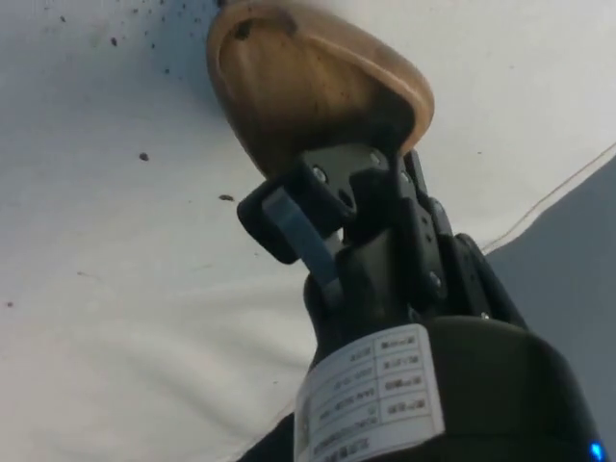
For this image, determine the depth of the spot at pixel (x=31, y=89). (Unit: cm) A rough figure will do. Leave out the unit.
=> 24
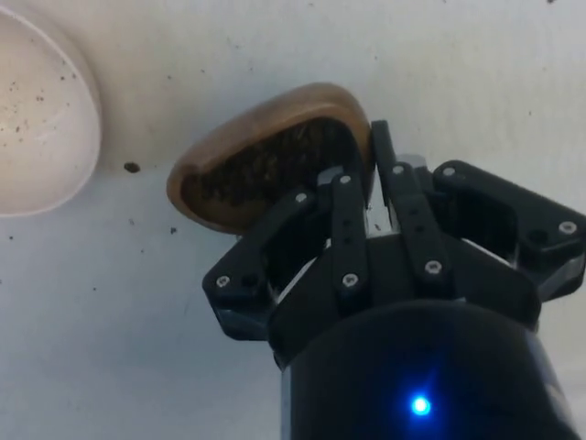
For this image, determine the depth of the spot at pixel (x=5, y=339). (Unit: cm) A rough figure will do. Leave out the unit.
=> 45
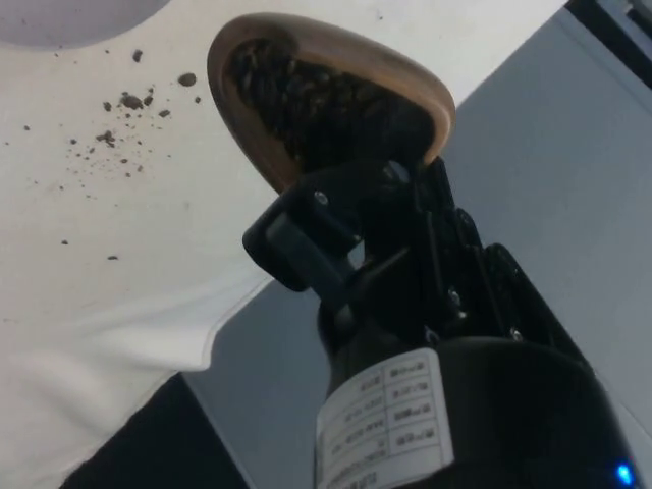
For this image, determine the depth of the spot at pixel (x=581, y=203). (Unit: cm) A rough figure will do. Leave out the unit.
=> 115
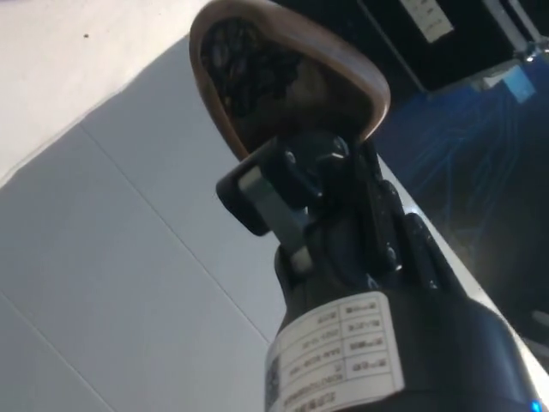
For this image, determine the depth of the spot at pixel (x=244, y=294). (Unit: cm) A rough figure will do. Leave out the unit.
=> 135
